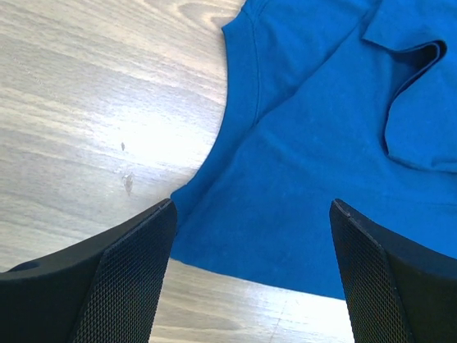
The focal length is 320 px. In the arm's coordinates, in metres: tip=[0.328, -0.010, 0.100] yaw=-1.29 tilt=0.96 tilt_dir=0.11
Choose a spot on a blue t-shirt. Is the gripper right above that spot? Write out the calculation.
Blue t-shirt: pixel (376, 97)
Spot straight below the gripper: (228, 200)
Error right in the image ~ 0.117 m
Error up in the image ~ 0.080 m
Image right, in the arm's axes = (cos(yaw), sin(yaw)) = (cos(-1.29), sin(-1.29)) = (0.277, -0.961)
Image up, in the arm's axes = (-sin(yaw), cos(yaw)) = (0.961, 0.277)
Move = error right * image right + error up * image up = 0.117 * (0.277, -0.961) + 0.080 * (0.961, 0.277) = (0.109, -0.090) m
New position = tip + move = (0.328, -0.010) + (0.109, -0.090) = (0.437, -0.100) m
Distance to move = sqrt(0.109**2 + (-0.090)**2) = 0.141 m
Lined up (within 0.02 m)? 0.141 >= 0.02, so no
